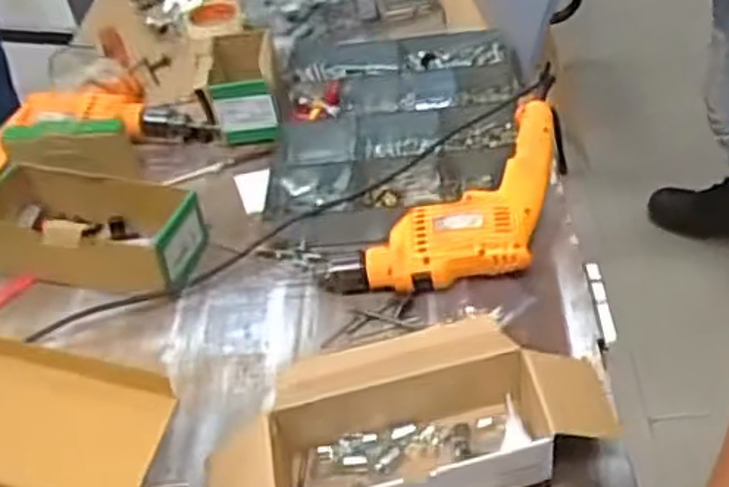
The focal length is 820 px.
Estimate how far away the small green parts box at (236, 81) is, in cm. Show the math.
Edge pixels: (234, 33), (244, 145)
Real span ≈ 15.1 cm
Apparent span = √((244 - 234)² + (145 - 33)²) = 112 px
Distance = focal length × real span / apparent span = 820 × 15.1 / 112 = 110.6 cm
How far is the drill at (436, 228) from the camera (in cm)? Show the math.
Edge pixels: (332, 291), (551, 101)
Real span ≈ 31.0 cm
Apparent span = √((551 - 332)² + (291 - 101)²) = 290 px
Distance = focal length × real span / apparent span = 820 × 31.0 / 290 = 87.7 cm
